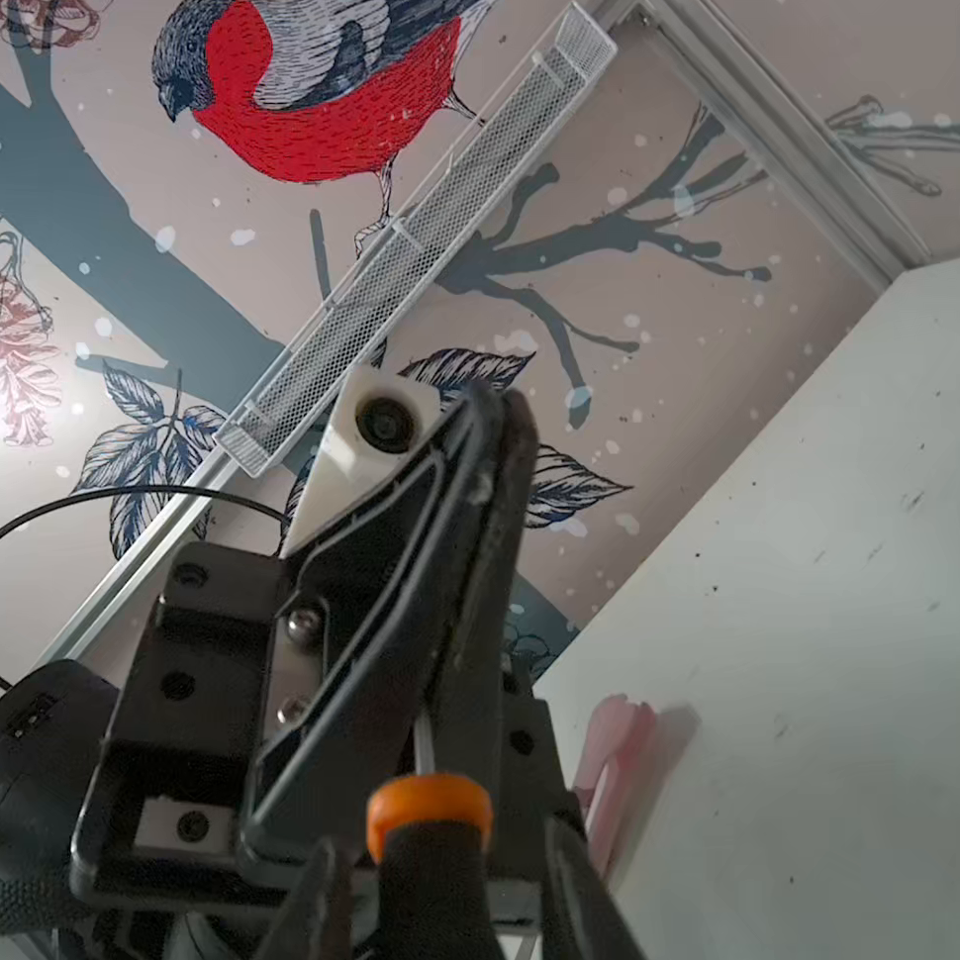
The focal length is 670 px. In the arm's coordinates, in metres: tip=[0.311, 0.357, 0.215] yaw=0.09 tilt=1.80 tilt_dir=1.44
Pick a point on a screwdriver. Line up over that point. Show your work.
Screwdriver: pixel (431, 888)
Where the gripper would land: (438, 864)
Error right in the picture ~ 0.000 m
Error up in the picture ~ -0.007 m
Picture right, in the arm's axes = (cos(yaw), sin(yaw)) = (cos(0.09), sin(0.09)) = (0.996, 0.090)
Picture up, in the arm's axes = (-sin(yaw), cos(yaw)) = (-0.090, 0.996)
Move = error right * picture right + error up * picture up = 0.000 * (0.996, 0.090) + (-0.007) * (-0.090, 0.996) = (0.001, -0.007) m
Goal = tip + move = (0.311, 0.357) + (0.001, -0.007) = (0.312, 0.350) m
Length of the move = sqrt(0.001**2 + (-0.007)**2) = 0.007 m
Lined up before the move (within 0.02 m)? 0.007 < 0.02, so yes
